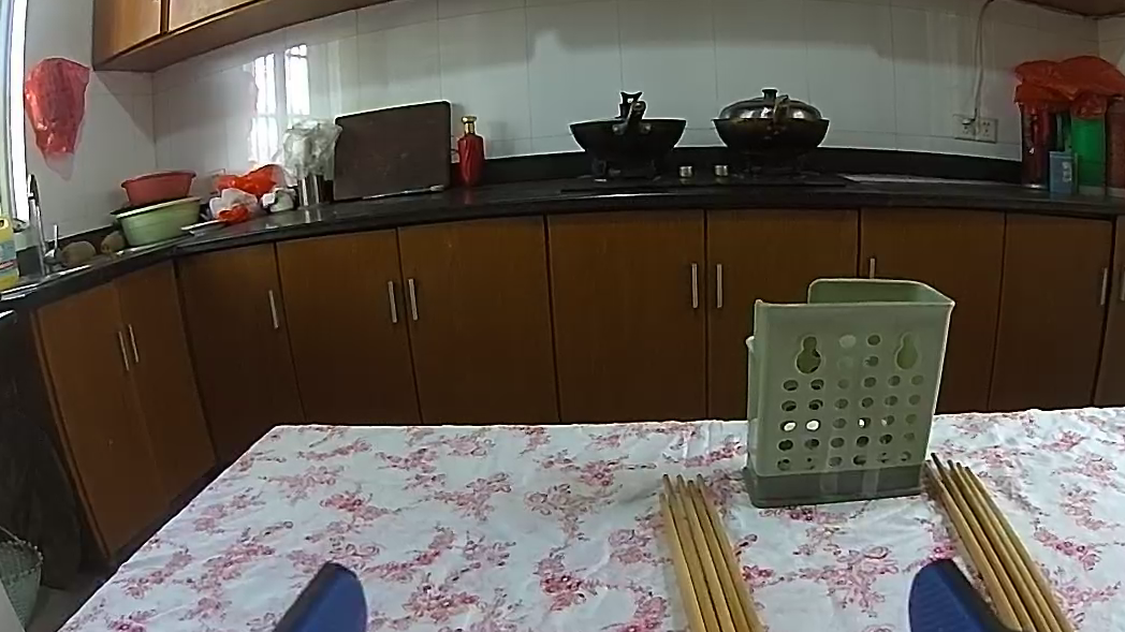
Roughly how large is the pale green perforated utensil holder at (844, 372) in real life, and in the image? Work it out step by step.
Physical span ~ 15.0 cm
Edge pixels: (846, 499), (851, 279)
Span in the image = sqrt((851 - 846)**2 + (499 - 279)**2) = 220 px
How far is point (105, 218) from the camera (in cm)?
169.7
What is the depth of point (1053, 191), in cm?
162.0
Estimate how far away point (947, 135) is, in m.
1.871
